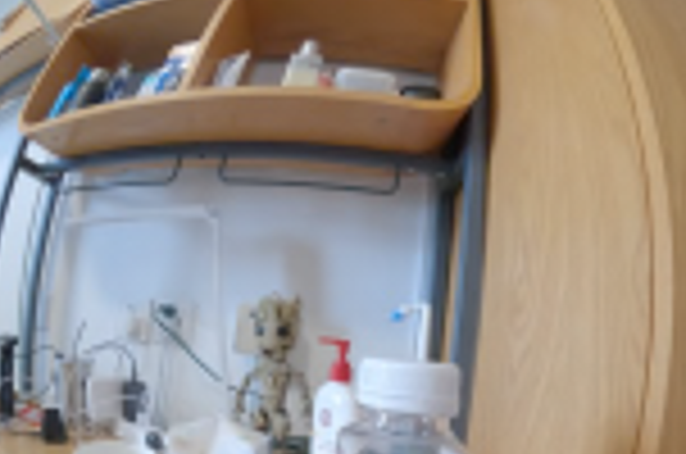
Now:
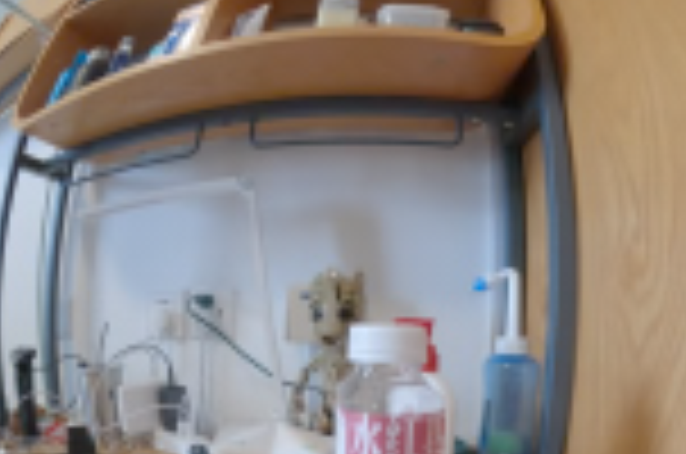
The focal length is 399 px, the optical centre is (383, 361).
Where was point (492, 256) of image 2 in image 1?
[417, 290]
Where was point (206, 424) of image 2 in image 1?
[161, 416]
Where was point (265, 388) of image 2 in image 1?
[213, 390]
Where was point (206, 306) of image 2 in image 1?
[169, 315]
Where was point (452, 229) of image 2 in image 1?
[385, 264]
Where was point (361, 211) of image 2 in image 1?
[308, 243]
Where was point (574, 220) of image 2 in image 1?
[481, 263]
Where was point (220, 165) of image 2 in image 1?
[192, 191]
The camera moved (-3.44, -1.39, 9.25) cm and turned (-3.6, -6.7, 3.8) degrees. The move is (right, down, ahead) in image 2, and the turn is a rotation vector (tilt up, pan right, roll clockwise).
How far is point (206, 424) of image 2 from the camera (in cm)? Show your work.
Match in image 1: (161, 416)
Lens distortion: too large to triangulate
Depth ≈ 60.8 cm
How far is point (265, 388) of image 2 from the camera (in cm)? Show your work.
Match in image 1: (213, 390)
Lens distortion: too large to triangulate
Depth ≈ 60.7 cm
